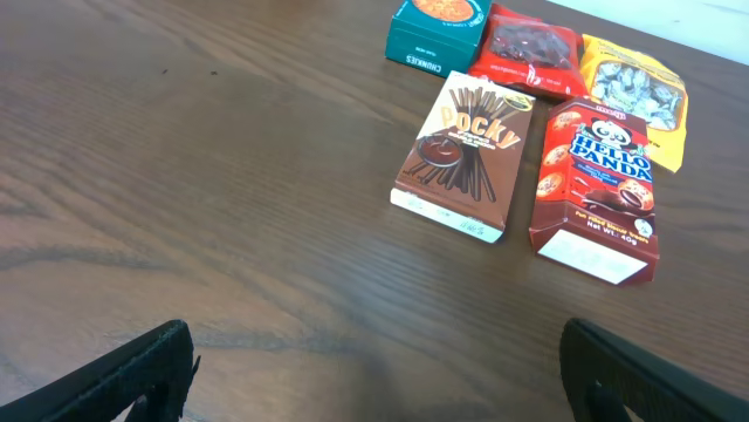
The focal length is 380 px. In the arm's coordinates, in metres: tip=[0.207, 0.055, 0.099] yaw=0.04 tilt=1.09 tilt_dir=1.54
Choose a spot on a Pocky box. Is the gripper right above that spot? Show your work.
Pocky box: pixel (466, 155)
Spot straight below the gripper: (339, 421)
Error right in the image ~ 0.077 m
Error up in the image ~ 0.162 m
Image right, in the arm's axes = (cos(yaw), sin(yaw)) = (cos(0.04), sin(0.04)) = (0.999, 0.040)
Image up, in the arm's axes = (-sin(yaw), cos(yaw)) = (-0.040, 0.999)
Move = error right * image right + error up * image up = 0.077 * (0.999, 0.040) + 0.162 * (-0.040, 0.999) = (0.070, 0.165) m
New position = tip + move = (0.207, 0.055) + (0.070, 0.165) = (0.277, 0.220) m
Distance to move = sqrt(0.070**2 + 0.165**2) = 0.179 m
Lined up (within 0.02 m)? 0.179 >= 0.02, so no
